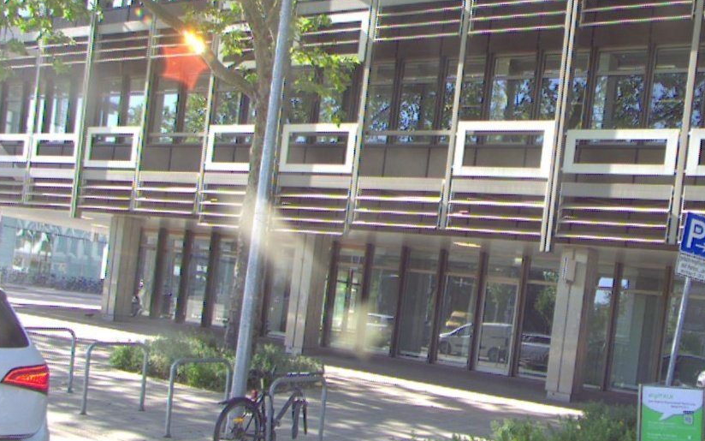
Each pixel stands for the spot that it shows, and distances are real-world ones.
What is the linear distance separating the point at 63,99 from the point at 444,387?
17080 millimetres

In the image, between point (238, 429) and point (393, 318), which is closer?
point (238, 429)

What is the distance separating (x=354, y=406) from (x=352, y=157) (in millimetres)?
7548

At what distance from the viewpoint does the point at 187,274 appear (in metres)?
28.9

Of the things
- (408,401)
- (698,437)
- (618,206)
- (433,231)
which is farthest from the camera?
(433,231)

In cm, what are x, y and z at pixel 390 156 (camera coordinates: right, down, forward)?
(96, -145, 2052)

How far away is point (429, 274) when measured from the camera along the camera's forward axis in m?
23.2

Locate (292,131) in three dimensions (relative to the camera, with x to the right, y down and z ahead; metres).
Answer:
(-1.38, -1.98, 20.94)

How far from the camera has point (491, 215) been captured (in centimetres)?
1808

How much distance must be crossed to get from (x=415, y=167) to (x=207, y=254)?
10.6m

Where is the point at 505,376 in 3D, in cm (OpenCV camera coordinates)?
(396, 384, 2127)

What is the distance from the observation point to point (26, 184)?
27333 millimetres

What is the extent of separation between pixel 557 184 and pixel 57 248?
237 feet

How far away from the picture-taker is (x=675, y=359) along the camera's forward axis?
72.4 feet

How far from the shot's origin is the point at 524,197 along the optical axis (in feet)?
55.9

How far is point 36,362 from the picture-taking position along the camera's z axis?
5302 millimetres

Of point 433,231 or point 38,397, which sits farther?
point 433,231

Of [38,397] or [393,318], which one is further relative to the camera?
[393,318]

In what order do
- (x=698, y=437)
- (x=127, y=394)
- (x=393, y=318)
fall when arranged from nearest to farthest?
(x=698, y=437), (x=127, y=394), (x=393, y=318)

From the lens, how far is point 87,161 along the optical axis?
25.7 m

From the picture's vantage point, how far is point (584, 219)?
16.4m

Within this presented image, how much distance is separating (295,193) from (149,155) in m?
5.97

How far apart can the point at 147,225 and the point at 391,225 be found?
39.9 ft
